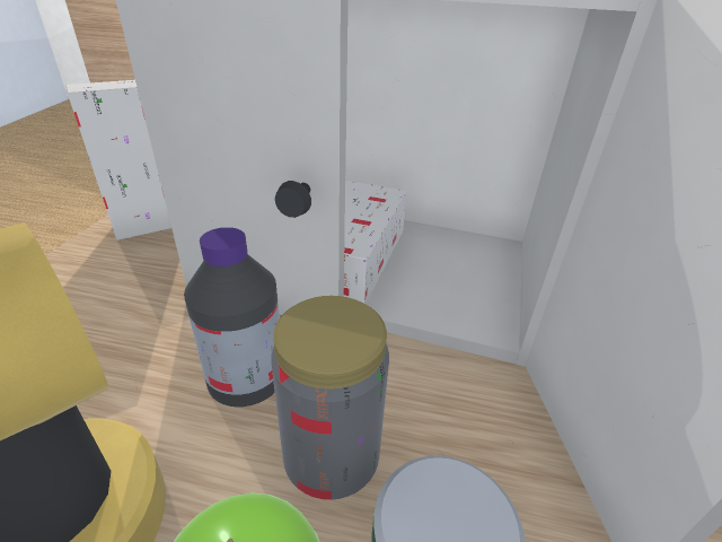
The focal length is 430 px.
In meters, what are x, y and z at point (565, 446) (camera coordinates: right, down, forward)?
(0.151, 0.130, 0.319)

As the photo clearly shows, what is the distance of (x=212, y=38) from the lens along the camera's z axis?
299 millimetres

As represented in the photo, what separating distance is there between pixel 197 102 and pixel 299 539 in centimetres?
30.0

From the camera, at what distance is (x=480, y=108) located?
1.560ft

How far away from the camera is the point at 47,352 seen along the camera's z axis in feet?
0.55

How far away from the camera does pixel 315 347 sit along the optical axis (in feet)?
0.75

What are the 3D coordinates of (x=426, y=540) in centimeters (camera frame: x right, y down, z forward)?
(3.6, 14.6, 23.5)

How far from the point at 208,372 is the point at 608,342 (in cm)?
27.9

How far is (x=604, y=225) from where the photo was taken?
0.27 m

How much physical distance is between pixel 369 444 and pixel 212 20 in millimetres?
296

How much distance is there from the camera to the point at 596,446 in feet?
0.93

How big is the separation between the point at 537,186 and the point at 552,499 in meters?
0.34

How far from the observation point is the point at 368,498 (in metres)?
0.29

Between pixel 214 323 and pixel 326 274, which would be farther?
pixel 326 274

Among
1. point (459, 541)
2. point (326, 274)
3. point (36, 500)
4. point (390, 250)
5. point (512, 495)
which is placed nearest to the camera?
point (36, 500)

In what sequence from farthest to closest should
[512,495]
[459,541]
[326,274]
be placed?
1. [326,274]
2. [512,495]
3. [459,541]

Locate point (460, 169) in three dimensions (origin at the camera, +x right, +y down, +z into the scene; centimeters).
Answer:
(12.0, -12.1, 51.9)

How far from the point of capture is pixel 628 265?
0.25 meters

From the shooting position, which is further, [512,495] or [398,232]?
[398,232]

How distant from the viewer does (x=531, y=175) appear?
49.7 cm

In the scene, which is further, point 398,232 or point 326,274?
point 398,232

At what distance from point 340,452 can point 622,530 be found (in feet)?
0.57

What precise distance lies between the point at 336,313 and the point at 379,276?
8.65 inches
